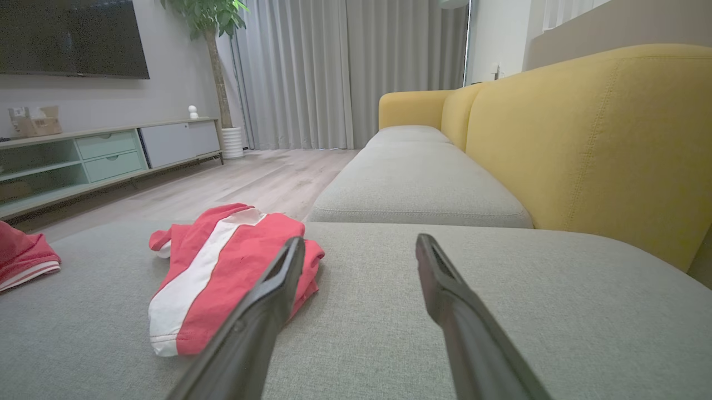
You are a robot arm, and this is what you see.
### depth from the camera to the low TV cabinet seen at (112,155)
Roughly 1.877 metres.

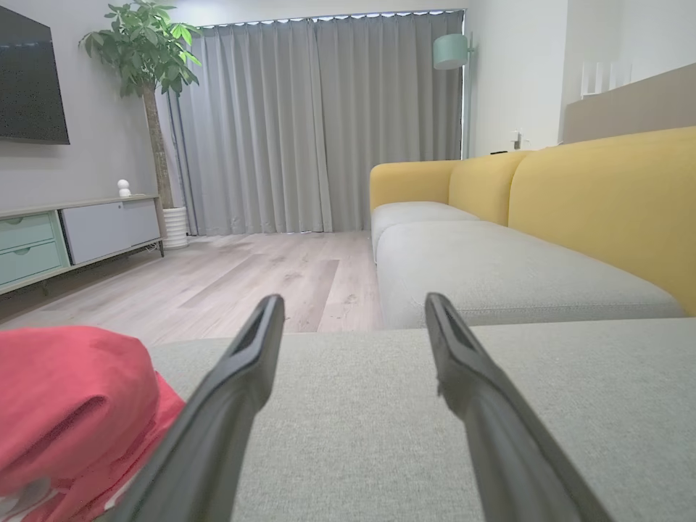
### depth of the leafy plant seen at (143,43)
Roughly 2.652 metres.

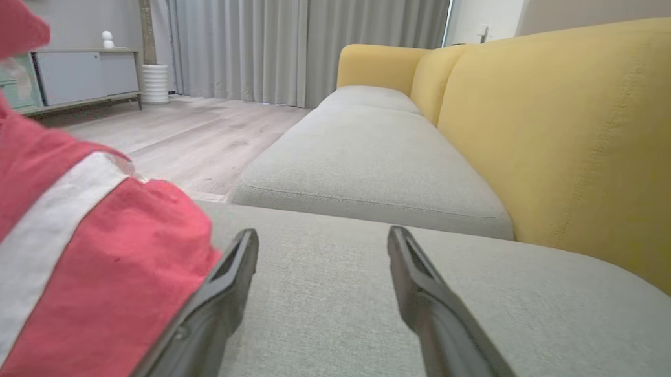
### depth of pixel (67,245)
Roughly 0.186 metres.

